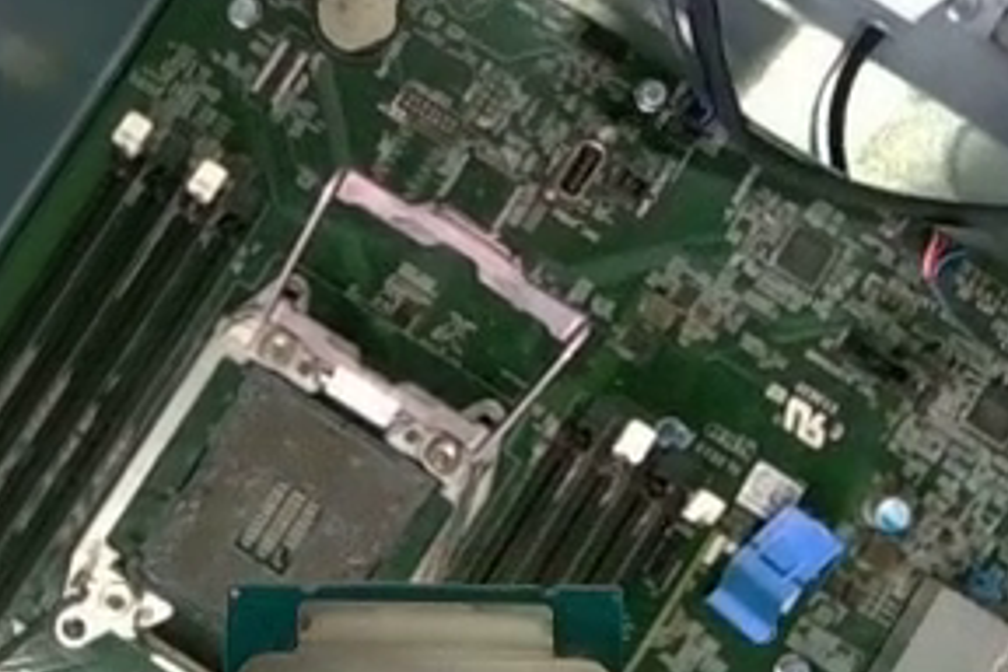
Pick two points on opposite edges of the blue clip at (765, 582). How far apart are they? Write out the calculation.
Real size ~ 3.1 cm
Opposite edges: (733, 624), (815, 519)
Size in pixels = sqrt((815 - 733)**2 + (624 - 519)**2) = 133 px
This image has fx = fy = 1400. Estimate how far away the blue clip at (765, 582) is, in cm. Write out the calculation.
Distance from the camera = focal length * real size / size in pixels = 1400 * 3.1 / 133 = 32.6 cm
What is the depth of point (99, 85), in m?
0.333
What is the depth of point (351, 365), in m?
0.325
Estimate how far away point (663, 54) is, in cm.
34.8
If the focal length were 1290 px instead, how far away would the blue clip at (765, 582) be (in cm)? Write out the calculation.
Distance from the camera = focal length * real size / size in pixels = 1290 * 3.1 / 133 = 30.1 cm
